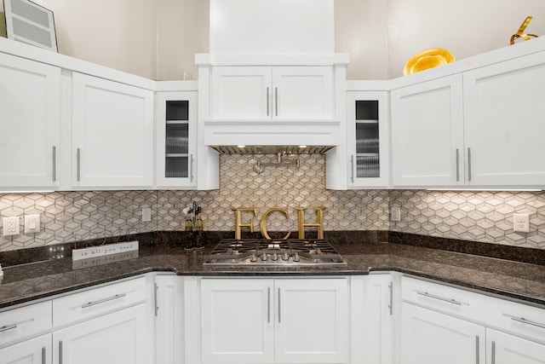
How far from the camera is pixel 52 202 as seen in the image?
6.20 ft

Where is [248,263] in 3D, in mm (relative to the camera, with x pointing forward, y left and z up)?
(1746, 152, -511)

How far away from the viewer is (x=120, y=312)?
161 centimetres

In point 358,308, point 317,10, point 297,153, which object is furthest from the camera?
point 297,153

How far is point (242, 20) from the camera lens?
202 centimetres

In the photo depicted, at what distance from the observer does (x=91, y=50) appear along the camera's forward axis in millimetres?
2158

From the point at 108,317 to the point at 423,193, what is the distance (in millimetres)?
2334

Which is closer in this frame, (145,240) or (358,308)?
(358,308)

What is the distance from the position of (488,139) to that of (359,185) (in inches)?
32.2

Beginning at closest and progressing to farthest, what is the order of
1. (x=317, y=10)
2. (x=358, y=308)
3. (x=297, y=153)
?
(x=358, y=308), (x=317, y=10), (x=297, y=153)

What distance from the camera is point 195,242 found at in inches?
89.4

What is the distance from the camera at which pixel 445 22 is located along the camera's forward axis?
7.23 ft

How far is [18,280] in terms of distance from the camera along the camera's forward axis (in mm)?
1478

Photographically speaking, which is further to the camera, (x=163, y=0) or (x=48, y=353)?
(x=163, y=0)

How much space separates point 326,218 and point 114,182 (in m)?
1.65

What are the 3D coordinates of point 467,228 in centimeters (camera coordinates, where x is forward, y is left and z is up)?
(201, -141, -33)

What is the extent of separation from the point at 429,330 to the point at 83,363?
190 centimetres

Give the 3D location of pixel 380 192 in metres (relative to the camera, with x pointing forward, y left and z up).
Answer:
(2.44, -0.94, -0.09)

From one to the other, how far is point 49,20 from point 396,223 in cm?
297

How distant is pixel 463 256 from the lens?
1.96 m

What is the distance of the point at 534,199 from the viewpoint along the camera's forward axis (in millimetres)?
1729

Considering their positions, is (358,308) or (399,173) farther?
(399,173)

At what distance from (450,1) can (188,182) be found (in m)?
2.47
